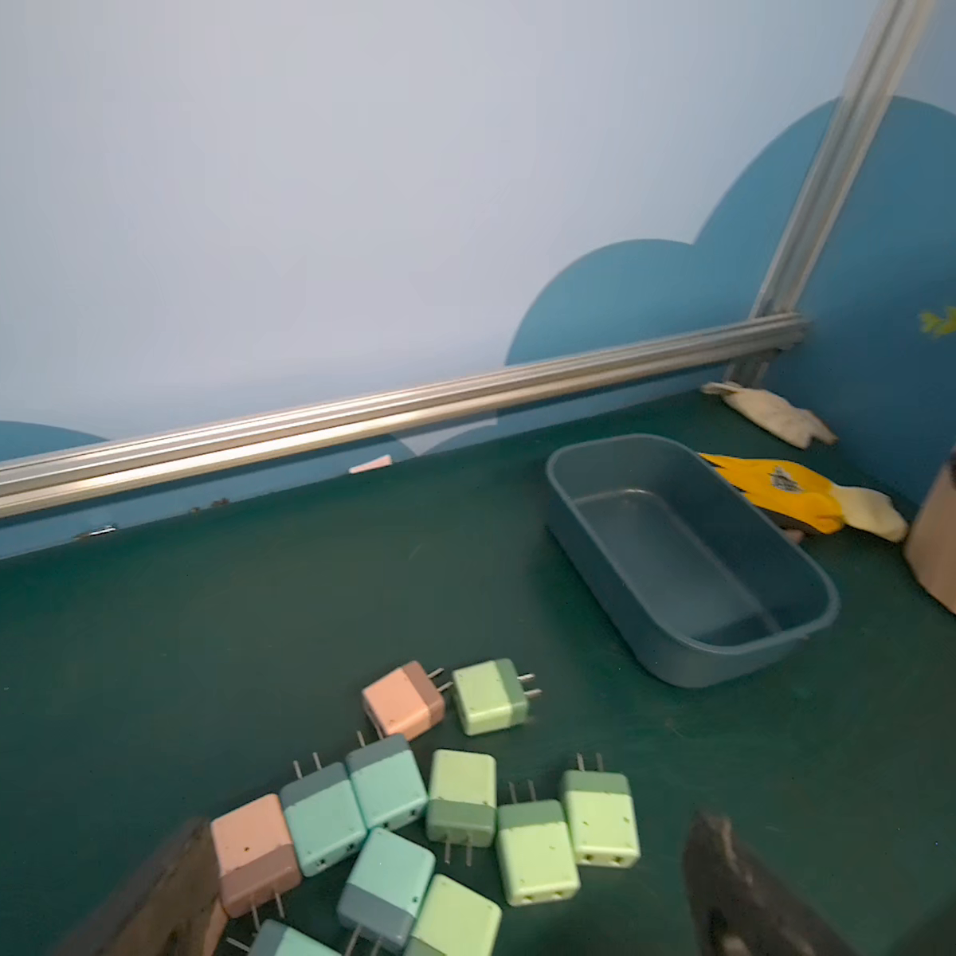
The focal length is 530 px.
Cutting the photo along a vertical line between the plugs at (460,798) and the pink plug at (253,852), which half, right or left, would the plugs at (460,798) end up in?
Right
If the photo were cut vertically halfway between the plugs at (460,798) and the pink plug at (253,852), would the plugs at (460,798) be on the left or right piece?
Right
